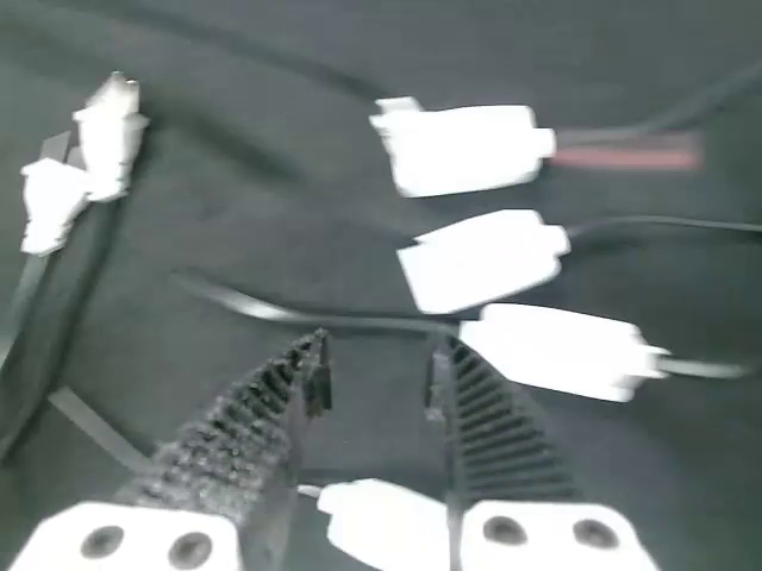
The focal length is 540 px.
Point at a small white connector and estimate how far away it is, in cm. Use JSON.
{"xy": [464, 149], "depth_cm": 21.0}
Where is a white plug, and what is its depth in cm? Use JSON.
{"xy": [586, 356], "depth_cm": 20.0}
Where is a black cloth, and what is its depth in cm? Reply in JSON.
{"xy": [263, 189], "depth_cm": 23.6}
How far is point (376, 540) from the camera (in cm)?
18.8
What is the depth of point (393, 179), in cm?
23.0
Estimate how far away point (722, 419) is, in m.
0.204
